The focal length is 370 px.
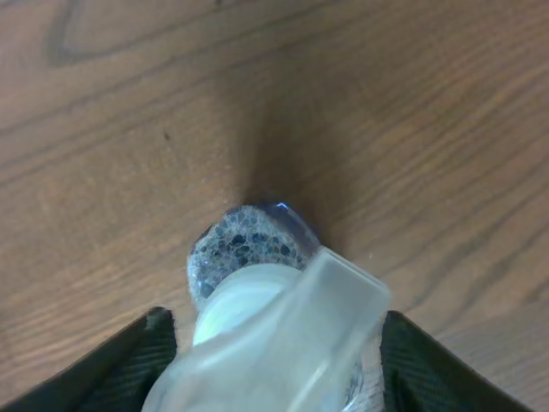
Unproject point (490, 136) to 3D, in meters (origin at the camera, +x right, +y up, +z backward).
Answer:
(0.123, 0.040, -0.211)

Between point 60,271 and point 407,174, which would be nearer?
point 407,174

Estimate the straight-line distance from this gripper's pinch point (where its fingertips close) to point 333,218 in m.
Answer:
0.135

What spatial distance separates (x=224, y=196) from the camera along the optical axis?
22.8cm

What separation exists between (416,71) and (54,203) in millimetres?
239

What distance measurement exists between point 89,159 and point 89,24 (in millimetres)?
85

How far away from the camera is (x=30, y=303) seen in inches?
9.60

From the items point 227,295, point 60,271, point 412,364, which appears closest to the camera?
point 412,364

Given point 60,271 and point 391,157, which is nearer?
point 391,157

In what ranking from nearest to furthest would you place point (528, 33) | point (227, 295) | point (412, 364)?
point (412, 364) → point (227, 295) → point (528, 33)

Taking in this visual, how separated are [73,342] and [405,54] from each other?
0.902 feet

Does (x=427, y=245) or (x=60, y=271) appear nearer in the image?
(x=427, y=245)

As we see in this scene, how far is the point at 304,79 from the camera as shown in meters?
0.220

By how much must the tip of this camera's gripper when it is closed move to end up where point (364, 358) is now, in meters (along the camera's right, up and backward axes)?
(0.055, -0.058, -0.129)

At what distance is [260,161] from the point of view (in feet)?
0.738

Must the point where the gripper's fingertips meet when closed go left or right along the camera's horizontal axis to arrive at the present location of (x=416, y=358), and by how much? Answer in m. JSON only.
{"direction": "right", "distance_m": 0.028}

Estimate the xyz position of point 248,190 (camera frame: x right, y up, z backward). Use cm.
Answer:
(-1.6, 0.9, -22.6)

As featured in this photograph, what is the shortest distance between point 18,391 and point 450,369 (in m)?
0.290

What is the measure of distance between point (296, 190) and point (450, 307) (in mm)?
113

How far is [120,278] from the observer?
0.237 m

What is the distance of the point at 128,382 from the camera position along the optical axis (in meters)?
0.070

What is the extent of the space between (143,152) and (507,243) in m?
0.224

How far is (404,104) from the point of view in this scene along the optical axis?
8.46 inches

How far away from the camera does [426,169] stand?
215 millimetres

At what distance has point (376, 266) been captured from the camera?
220 millimetres

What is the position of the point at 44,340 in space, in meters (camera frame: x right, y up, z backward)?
(-0.153, -0.089, -0.244)

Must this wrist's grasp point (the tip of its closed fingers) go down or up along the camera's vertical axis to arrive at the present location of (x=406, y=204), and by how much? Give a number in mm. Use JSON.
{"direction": "up", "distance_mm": 35}
